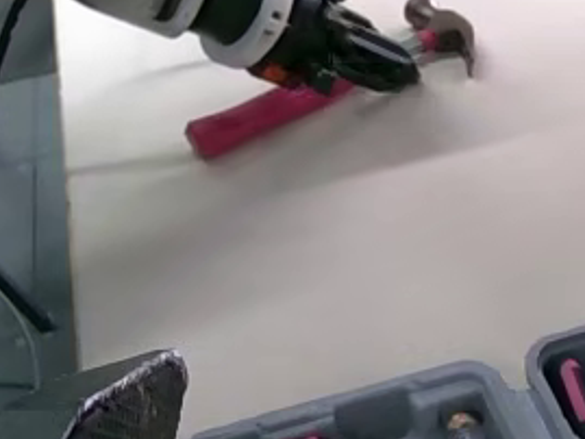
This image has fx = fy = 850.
<question>What's the distance from my viewpoint to pixel (512, 55)? Reply in plain English.</question>
<answer>About 0.480 metres.</answer>
<question>What's the distance from my viewpoint to pixel (116, 216)? Reply in plain English.</question>
<answer>About 0.423 metres.</answer>
<question>What's the distance from my viewpoint to pixel (333, 383)? Reply in plain English.</question>
<answer>About 0.320 metres.</answer>
